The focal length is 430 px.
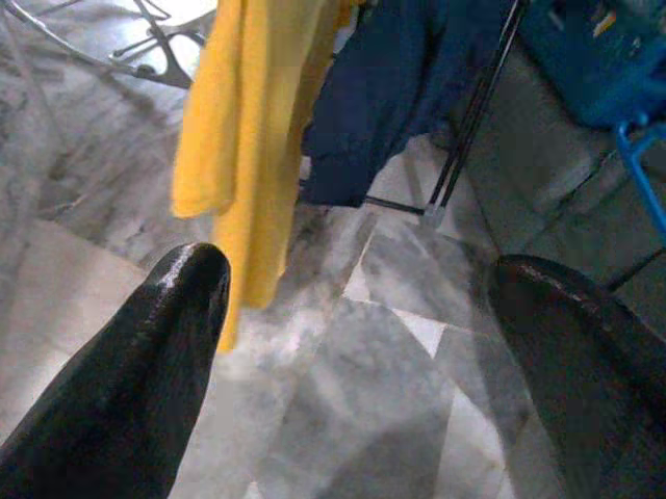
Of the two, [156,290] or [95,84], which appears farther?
[95,84]

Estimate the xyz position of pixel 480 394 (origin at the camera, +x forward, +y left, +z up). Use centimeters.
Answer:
(90.4, -31.0, -31.2)

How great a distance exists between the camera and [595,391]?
2.65 inches

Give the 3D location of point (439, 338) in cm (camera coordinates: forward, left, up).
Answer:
(96.2, -23.6, -20.3)

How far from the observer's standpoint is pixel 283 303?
0.894 m

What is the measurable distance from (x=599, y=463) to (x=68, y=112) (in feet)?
4.139

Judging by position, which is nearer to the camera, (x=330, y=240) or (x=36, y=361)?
(x=36, y=361)

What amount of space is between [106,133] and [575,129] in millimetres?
1074

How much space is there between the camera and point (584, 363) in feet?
0.230

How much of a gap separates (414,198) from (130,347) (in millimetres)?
1205

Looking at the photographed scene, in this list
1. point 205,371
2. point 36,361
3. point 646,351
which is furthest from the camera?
point 36,361

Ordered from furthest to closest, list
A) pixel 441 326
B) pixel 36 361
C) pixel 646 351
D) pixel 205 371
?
pixel 441 326, pixel 36 361, pixel 205 371, pixel 646 351

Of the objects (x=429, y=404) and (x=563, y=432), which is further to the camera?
(x=429, y=404)

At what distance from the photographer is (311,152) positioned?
486 millimetres

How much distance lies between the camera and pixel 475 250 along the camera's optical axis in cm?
117.7

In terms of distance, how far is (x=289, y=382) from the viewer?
0.795 meters

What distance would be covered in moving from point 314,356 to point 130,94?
877 millimetres

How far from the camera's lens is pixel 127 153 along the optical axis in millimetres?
1017

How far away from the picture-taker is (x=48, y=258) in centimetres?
81.5

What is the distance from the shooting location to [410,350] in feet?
3.011

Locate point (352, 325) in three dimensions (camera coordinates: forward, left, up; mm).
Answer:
(910, -35, -165)

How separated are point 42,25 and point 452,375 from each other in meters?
1.445
